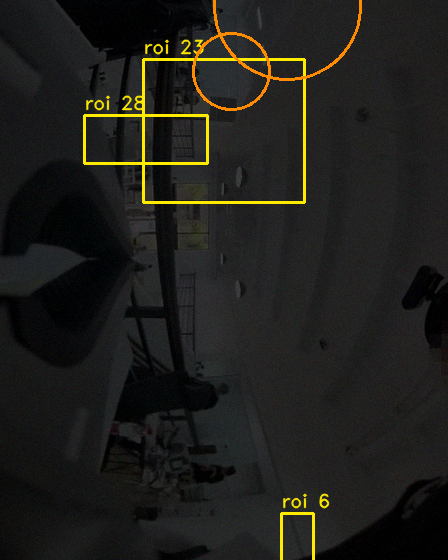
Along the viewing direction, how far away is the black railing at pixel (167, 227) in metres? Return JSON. {"value_m": 0.70}
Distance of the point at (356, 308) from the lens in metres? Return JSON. {"value_m": 2.47}
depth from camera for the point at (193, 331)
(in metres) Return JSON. {"value_m": 4.89}
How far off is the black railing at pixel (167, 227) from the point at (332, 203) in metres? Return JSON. {"value_m": 3.16}
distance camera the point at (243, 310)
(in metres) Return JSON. {"value_m": 5.51}
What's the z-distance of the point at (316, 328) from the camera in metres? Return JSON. {"value_m": 3.59}
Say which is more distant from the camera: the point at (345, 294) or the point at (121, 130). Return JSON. {"value": "point at (345, 294)"}
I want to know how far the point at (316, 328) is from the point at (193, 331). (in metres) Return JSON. {"value_m": 3.25}
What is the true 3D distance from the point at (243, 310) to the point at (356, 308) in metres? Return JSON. {"value_m": 3.45}
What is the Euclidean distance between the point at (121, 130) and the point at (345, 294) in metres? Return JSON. {"value_m": 3.57}
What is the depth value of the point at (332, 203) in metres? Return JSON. {"value_m": 2.62}
